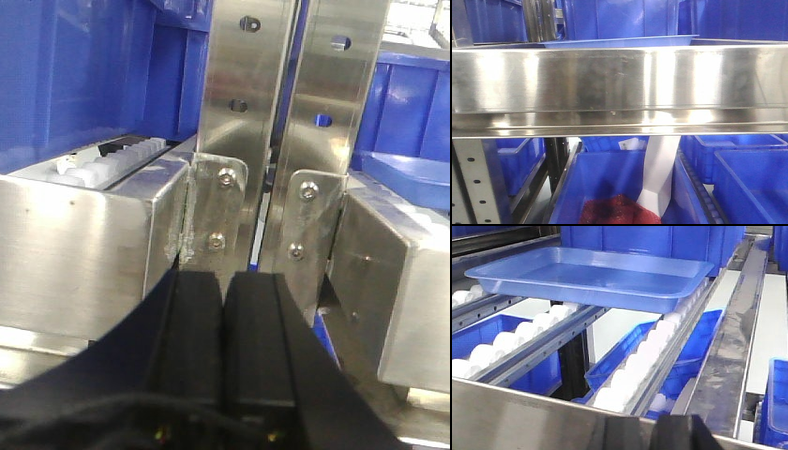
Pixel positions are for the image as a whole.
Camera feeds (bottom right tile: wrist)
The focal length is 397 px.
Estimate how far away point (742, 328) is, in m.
0.444
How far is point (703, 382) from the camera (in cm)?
32.8
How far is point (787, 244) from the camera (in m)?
0.781
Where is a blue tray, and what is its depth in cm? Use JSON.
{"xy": [590, 276], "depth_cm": 68.0}
